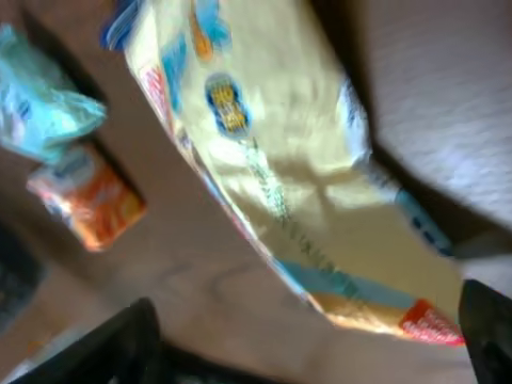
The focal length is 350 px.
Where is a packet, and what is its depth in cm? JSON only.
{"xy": [83, 192], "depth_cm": 25.8}
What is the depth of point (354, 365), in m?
0.307
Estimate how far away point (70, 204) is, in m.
0.252
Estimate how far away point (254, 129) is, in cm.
12.8
